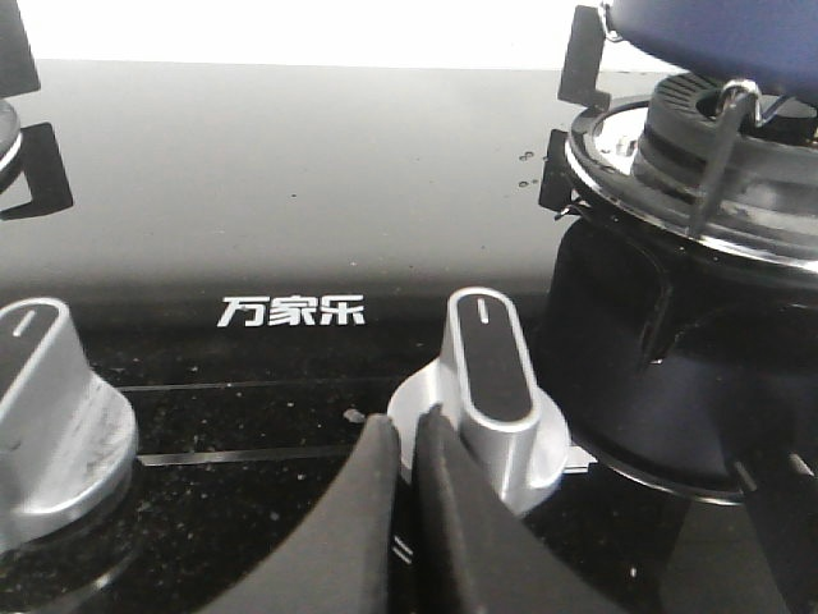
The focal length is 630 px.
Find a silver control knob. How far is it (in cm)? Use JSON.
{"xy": [67, 425], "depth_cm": 14.4}
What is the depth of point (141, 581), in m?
0.13
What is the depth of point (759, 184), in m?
0.26
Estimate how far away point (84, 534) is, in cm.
14.0
